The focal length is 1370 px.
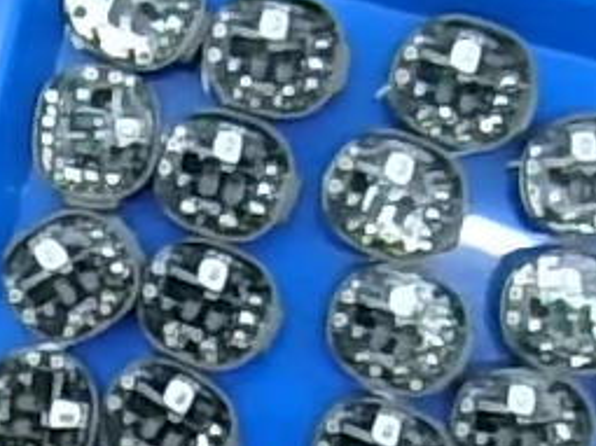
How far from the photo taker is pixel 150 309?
10.87 inches

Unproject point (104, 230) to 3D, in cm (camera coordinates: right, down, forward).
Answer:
(-3.9, 0.1, 27.4)

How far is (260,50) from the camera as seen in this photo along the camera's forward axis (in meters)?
0.278

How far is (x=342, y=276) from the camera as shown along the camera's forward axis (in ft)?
0.918

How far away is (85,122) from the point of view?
0.895 feet

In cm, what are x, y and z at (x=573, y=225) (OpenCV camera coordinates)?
(5.5, 0.1, 28.3)

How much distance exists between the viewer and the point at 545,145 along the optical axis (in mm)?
283

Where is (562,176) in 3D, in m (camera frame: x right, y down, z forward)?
(0.052, -0.009, 0.283)

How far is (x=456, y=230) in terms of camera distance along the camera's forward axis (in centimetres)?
28.1

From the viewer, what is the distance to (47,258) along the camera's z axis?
27.4 centimetres

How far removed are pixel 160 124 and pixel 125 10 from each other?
0.077 ft

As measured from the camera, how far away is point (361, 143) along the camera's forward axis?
0.918 feet

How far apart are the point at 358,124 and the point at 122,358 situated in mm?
67

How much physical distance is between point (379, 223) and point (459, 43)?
0.127 ft

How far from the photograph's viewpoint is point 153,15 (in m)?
0.274

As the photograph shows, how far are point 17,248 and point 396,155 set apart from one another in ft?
0.257

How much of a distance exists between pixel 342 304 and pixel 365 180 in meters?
0.025

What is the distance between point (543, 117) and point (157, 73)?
0.077 m
